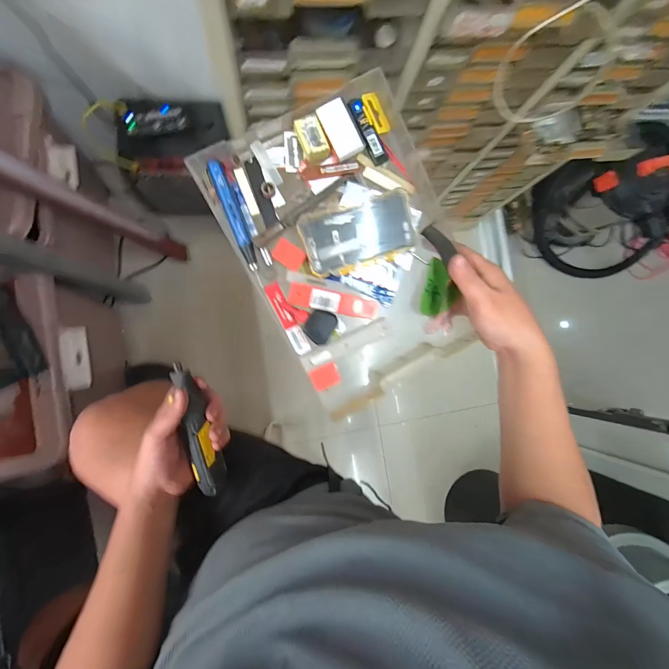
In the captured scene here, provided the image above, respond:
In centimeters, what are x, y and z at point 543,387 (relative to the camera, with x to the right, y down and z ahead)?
(24.2, 6.1, 35.5)

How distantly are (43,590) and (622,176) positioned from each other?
5.960ft

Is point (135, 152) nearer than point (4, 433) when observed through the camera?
No

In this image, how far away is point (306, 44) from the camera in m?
0.395

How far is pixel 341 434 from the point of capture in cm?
103.1

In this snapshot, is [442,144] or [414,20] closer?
[414,20]

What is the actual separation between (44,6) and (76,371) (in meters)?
0.709

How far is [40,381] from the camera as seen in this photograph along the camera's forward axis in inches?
24.08

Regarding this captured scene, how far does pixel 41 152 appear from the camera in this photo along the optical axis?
0.668 meters

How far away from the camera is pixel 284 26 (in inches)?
16.61

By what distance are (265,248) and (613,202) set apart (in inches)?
47.85

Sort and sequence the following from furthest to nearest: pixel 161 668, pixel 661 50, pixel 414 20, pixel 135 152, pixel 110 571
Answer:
pixel 135 152 → pixel 661 50 → pixel 414 20 → pixel 110 571 → pixel 161 668

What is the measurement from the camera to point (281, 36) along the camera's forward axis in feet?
1.411

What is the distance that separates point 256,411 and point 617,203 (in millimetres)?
1349

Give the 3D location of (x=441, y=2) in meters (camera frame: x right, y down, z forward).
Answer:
(0.124, -0.383, 0.353)

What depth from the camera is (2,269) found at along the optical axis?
1.979ft

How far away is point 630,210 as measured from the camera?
0.990m

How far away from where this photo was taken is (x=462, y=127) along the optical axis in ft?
1.925

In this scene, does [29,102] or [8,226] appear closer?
[8,226]

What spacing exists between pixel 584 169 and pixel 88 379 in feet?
5.215

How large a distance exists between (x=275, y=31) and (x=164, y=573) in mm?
723

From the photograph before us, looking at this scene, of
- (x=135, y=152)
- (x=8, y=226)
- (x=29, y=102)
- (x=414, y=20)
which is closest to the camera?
(x=414, y=20)

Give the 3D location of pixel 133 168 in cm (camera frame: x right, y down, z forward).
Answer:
(-54.9, -45.3, 83.6)
